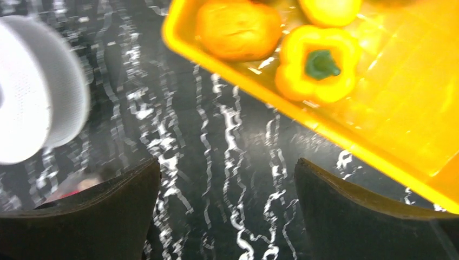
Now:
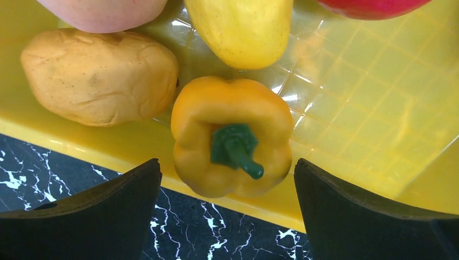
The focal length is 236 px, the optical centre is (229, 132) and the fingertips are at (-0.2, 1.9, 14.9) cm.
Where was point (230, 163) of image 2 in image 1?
[317, 72]
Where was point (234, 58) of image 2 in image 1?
[322, 17]
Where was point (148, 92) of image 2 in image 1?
[266, 35]
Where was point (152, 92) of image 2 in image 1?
[268, 36]
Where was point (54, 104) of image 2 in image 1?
[212, 36]
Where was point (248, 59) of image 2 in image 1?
[332, 16]
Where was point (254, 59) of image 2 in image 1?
[335, 18]
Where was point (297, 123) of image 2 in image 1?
[358, 83]
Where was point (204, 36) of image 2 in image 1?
[305, 4]
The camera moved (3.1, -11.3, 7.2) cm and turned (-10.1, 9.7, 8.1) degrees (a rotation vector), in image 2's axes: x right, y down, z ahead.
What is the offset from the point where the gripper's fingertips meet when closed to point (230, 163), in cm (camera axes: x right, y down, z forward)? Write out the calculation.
Same point in image 1: (317, 72)
Lens distortion: small
Without the rotation = (317, 72) rotated by (10.1, -9.7, -8.1) degrees = (266, 20)
Shift in y = 20 - 163 = -143 px
Pixels from centre = 20 - 132 = -112 px
Depth = (focal length * move down - pixels from centre * move ahead) / shift = (236 * (-11.3) - (-112) * 7.2) / (-143) = (-2666.8 - (-806.4)) / (-143) = -1860.4 / (-143) = 13.0 cm
Right of the camera = (x - centre x) * depth / focal length = (230 - 229) * 13.0 / 236 = 0.1 cm
Down from the camera = (y - centre y) * depth / focal length = (163 - 132) * 13.0 / 236 = 1.7 cm
Offset = (right, down, depth) - fingertips = (0.1, 1.7, 13.0) - (-0.2, 1.9, 14.9) = (0.3, -0.2, -1.9) cm
Between the fingers? maybe
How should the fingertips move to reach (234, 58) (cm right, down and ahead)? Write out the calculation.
Same point in image 1: (322, 17)
Lens distortion: small
Without the rotation = (322, 17) rotated by (10.1, -9.7, -8.1) degrees = (265, -43)
Shift in y = -43 - 58 = -101 px
Pixels from centre = -43 - 132 = -175 px
Depth = (focal length * move down - pixels from centre * move ahead) / shift = (236 * (-11.3) - (-175) * 7.2) / (-101) = (-2666.8 - (-1260)) / (-101) = -1406.8 / (-101) = 13.9 cm
Right of the camera = (x - centre x) * depth / focal length = (234 - 229) * 13.9 / 236 = 0.3 cm
Down from the camera = (y - centre y) * depth / focal length = (58 - 132) * 13.9 / 236 = -4.4 cm
Offset = (right, down, depth) - fingertips = (0.3, -4.4, 13.9) - (-0.2, 1.9, 14.9) = (0.5, -6.3, -1.0) cm
Between the fingers? no
